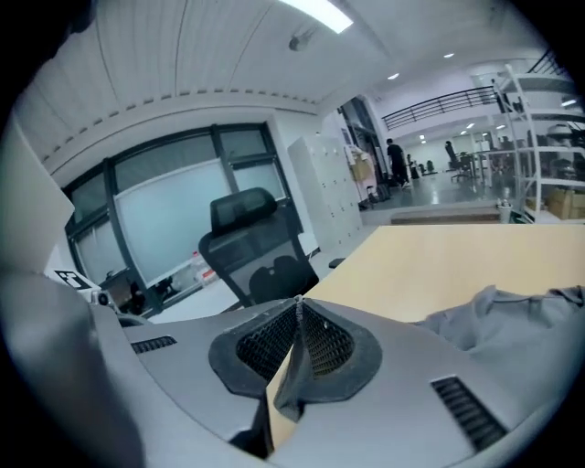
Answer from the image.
Query: Say the depth of pixel (x=187, y=137). (Unit: meters)
Result: Around 1.49 meters.
Query: Say the depth of pixel (x=359, y=177). (Unit: meters)
Result: Around 3.13 meters.
Query: Say the depth of pixel (x=399, y=311). (Unit: meters)
Result: Around 0.22 meters.
Query: Say the depth of pixel (x=377, y=198). (Unit: meters)
Result: Around 3.31 meters.
Query: Say the depth of pixel (x=305, y=284). (Unit: meters)
Result: Around 0.77 meters.
Query: Say the depth of pixel (x=213, y=302). (Unit: meters)
Result: Around 1.50 meters.
Query: What distance is pixel (x=290, y=223) from the camera at? (Unit: meters)
Result: Around 0.80 meters.
